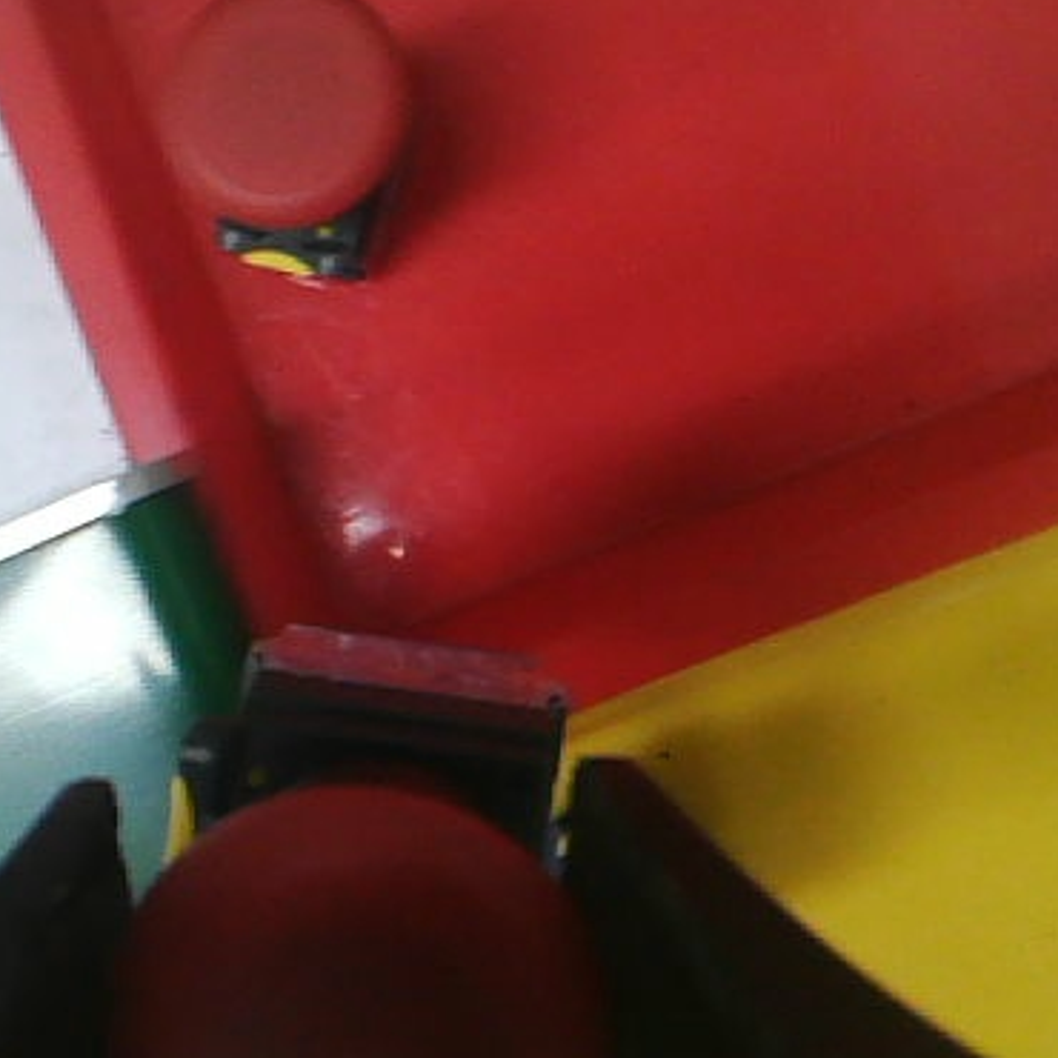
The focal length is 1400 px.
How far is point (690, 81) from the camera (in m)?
0.273
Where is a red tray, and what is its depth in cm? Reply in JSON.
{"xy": [822, 261], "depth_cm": 27.4}
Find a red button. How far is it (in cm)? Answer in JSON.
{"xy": [358, 1019], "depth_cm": 9.1}
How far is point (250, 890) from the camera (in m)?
0.093
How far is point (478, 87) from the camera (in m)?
0.273
